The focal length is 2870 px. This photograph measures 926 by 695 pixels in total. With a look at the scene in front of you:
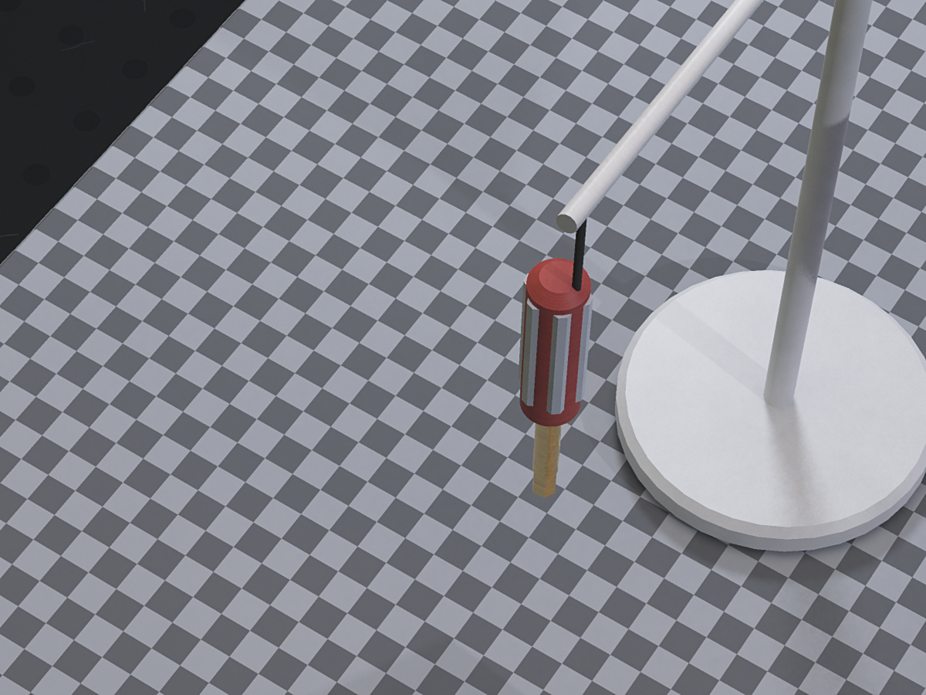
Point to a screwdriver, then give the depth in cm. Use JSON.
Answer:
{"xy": [552, 359], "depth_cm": 70.2}

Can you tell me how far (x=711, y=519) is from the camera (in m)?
0.962

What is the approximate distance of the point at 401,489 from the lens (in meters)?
0.981

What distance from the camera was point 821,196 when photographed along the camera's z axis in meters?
0.888

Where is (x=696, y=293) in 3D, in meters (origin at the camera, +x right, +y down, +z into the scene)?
(0.082, -0.019, 1.013)

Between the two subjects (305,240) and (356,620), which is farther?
(305,240)

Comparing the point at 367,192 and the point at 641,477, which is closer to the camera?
the point at 641,477

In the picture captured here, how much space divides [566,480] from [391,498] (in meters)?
0.061

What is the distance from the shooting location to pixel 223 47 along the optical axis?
109.2 centimetres

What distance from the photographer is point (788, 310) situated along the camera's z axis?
940 millimetres

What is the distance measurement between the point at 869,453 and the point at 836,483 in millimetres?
17

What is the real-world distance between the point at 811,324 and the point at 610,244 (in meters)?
0.083

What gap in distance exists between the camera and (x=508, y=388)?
3.299 ft

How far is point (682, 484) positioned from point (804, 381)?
0.061 metres

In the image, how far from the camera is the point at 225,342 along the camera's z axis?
101.5cm

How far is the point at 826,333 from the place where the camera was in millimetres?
1004

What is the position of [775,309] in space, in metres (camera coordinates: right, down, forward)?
(0.110, -0.013, 1.009)
